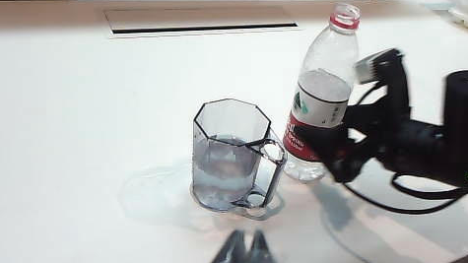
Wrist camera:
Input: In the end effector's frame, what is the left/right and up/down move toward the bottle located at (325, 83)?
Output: 0.043 metres right; 0.170 metres down
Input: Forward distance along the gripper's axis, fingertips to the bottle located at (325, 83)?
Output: 0.354 metres
